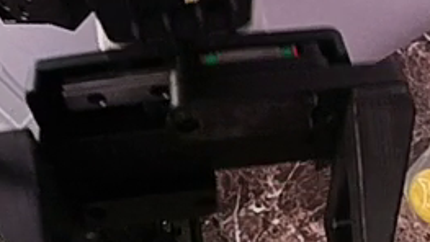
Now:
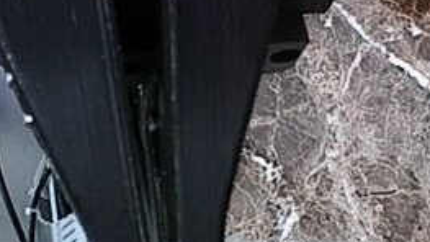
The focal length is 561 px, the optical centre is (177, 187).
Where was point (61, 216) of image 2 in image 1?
out of view
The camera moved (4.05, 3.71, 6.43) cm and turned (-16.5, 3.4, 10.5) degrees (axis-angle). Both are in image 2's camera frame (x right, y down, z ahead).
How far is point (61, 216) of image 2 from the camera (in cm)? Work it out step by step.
Match in image 1: out of view, so can't triangulate
Estimated depth ~ 51.1 cm
